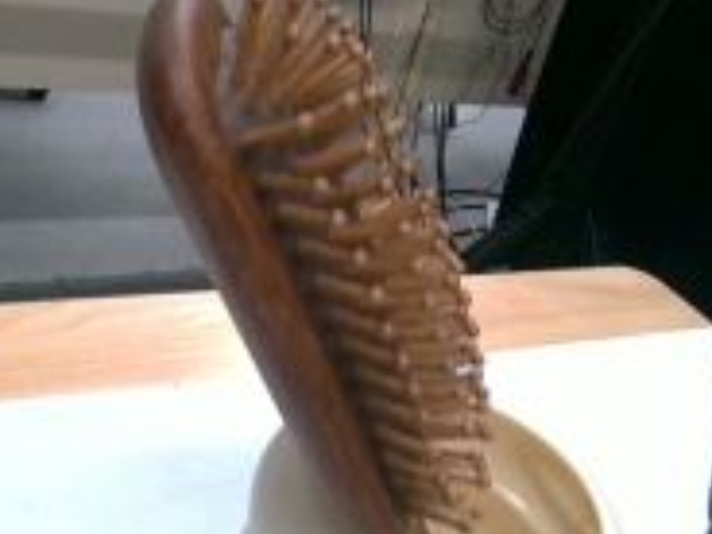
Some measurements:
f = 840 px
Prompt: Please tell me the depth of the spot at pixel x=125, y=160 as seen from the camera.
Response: about 6.1 feet

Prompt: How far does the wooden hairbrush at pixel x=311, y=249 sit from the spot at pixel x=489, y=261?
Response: about 4.7 feet

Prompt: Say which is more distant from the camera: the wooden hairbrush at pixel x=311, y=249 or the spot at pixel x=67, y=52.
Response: the spot at pixel x=67, y=52

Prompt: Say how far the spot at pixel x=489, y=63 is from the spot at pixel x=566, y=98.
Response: about 0.9 feet

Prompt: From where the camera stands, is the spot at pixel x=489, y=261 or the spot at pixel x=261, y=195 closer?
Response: the spot at pixel x=261, y=195

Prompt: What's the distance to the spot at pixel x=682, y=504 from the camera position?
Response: about 1.3 feet

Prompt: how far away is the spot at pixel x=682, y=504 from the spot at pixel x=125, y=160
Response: about 5.4 feet

